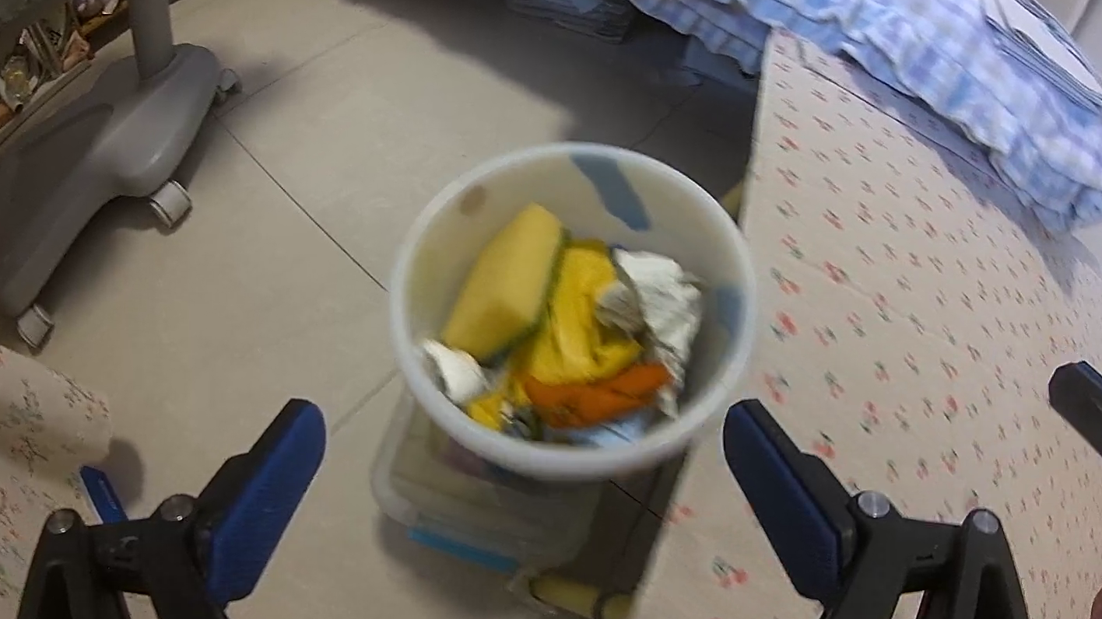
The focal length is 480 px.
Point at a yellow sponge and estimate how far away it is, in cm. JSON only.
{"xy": [501, 302], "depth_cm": 23.9}
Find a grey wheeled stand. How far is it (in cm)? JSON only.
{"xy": [121, 141], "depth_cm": 52.0}
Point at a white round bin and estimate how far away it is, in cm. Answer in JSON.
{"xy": [618, 197], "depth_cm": 29.8}
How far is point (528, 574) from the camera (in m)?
0.392
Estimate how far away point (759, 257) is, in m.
0.249
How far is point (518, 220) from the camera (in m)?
0.286
